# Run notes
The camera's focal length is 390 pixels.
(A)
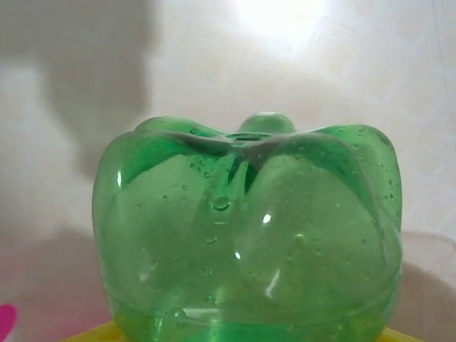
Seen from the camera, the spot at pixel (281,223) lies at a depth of 2.8in.
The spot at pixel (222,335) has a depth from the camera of 2.7in.
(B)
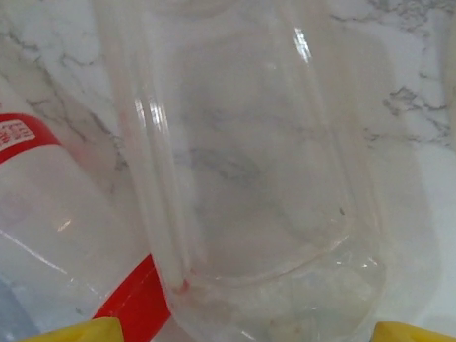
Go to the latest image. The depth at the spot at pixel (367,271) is 5.2in.
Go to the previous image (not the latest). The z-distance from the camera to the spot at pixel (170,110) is 13.1in.
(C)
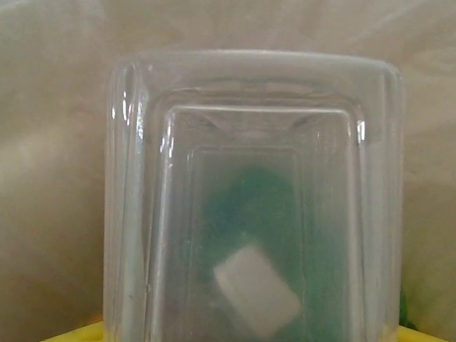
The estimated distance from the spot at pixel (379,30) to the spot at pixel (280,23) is 1.5in.
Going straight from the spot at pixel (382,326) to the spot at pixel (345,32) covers 4.3in.
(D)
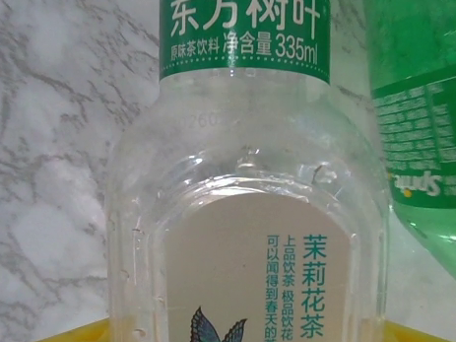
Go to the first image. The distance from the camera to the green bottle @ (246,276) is 2.7in.
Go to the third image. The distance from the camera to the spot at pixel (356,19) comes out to 5.7in.
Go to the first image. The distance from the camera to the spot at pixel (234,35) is 12.0in.
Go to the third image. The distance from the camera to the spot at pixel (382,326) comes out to 3.0in.
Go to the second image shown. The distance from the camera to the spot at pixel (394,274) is 5.1in.
